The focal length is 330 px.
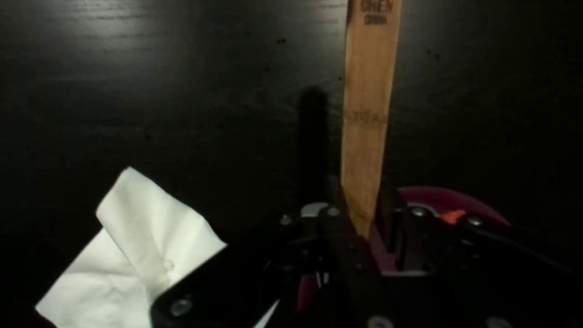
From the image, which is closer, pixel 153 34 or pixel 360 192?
pixel 360 192

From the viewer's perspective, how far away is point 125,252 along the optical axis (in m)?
0.256

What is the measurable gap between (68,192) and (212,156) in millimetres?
122

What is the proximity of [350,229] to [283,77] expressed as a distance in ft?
0.570

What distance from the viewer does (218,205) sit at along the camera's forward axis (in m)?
0.272

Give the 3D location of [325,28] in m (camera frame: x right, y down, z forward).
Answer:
(0.025, -0.105, 0.257)

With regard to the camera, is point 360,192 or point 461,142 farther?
point 461,142

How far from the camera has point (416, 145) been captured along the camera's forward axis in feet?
0.870

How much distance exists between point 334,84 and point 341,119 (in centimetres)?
2.8

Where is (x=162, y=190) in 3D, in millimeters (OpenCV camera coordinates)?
(-106, 20, 270)

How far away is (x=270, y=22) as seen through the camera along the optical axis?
0.845 ft

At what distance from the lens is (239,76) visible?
262 mm

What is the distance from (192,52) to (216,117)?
5.3 centimetres

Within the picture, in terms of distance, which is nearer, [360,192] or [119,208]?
[360,192]

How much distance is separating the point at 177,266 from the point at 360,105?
20.8 cm

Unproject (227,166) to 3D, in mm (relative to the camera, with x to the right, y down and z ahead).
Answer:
(-54, 1, 269)

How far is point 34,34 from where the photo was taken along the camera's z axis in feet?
0.857

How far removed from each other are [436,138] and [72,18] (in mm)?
299

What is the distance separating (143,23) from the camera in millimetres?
259

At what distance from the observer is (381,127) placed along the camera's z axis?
0.464 feet

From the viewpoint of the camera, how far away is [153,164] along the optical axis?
26.9 cm
